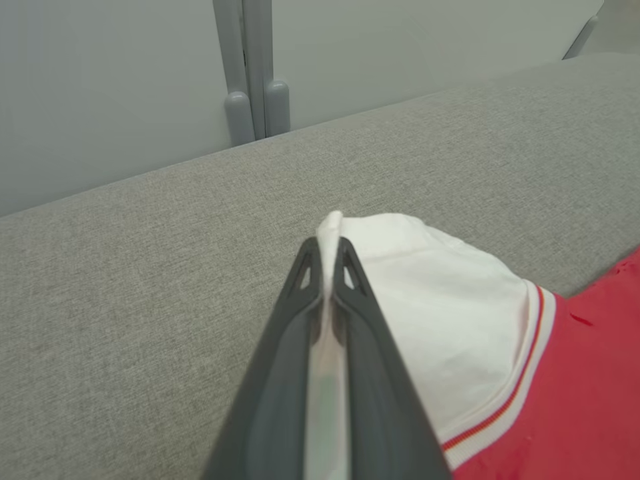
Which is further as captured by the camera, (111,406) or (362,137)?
(362,137)

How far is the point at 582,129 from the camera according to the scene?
11.24 inches

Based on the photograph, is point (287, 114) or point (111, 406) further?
point (287, 114)

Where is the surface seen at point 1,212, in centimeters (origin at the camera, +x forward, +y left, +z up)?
(42.6, 44.1, 3.8)

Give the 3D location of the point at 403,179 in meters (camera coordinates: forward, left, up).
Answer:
(0.231, -0.060, 0.044)

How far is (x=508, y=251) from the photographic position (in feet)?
0.654

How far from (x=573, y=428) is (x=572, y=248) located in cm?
11.2

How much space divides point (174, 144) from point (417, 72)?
0.497m

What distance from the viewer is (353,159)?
24.5 centimetres

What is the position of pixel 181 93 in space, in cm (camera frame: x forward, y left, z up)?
(44.1, 19.4, 20.5)

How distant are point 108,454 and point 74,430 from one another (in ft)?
0.064

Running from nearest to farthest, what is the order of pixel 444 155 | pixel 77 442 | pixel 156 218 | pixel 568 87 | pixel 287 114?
pixel 77 442, pixel 156 218, pixel 444 155, pixel 568 87, pixel 287 114

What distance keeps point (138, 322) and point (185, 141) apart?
0.412 meters

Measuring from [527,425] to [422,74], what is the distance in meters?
0.690

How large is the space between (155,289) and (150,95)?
14.23 inches

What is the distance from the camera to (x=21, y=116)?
1.184 ft

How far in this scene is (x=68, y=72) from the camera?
35.4 centimetres

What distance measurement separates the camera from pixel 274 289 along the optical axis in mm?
175

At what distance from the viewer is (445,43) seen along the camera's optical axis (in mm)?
632

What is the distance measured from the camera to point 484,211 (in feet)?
0.708

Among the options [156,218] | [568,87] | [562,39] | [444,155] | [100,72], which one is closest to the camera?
[156,218]

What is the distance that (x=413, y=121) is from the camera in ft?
0.934

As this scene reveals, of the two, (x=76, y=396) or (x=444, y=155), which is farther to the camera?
(x=444, y=155)
